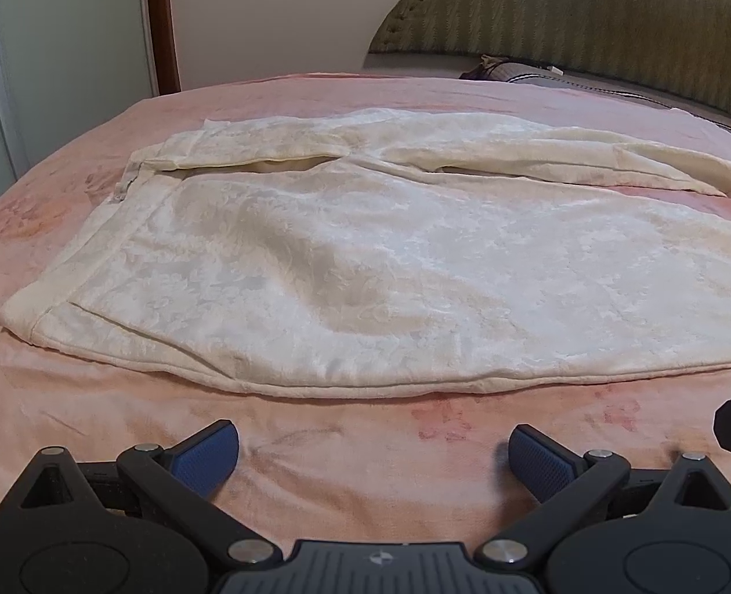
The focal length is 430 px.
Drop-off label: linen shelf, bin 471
Operator: Give me the depth of the surface at (250, 520).
Robot: 12.4 cm
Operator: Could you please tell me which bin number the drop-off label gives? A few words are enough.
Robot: Bin 471
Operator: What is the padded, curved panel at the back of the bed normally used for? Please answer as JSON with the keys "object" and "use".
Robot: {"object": "headboard", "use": "supporting the back or head of someone sitting up in bed"}
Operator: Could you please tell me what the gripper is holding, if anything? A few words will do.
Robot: Nothing; the gripper is open.
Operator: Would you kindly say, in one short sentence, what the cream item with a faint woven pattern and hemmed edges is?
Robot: It is a piece of patterned fabric with hemmed edges.
Operator: I need to know which of the surface at (628, 313) and the pink bedspread located at (327, 457) is farther from the camera.
Robot: the surface at (628, 313)
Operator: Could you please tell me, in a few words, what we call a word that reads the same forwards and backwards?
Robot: A palindrome
